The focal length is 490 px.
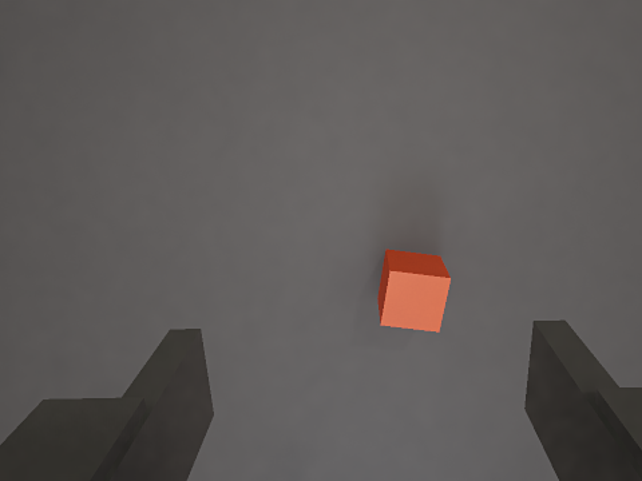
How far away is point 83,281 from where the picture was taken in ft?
0.828

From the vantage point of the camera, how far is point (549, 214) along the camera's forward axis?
228 millimetres

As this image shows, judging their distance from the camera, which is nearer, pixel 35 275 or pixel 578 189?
pixel 578 189

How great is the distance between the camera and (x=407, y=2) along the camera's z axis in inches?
7.92

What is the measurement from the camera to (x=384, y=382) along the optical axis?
26.3 centimetres

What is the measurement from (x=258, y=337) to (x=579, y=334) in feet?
0.545

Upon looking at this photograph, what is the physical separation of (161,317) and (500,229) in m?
0.175

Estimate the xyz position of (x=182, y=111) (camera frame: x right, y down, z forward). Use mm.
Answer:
(-61, -57, 222)

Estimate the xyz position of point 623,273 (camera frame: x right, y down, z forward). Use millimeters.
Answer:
(150, 16, 235)

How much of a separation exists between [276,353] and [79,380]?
107 millimetres

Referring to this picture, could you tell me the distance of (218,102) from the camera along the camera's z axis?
219mm

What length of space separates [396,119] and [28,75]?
0.160 m

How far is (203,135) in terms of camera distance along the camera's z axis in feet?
0.737

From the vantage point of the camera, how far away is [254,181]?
0.756 ft

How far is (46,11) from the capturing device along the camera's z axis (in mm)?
211
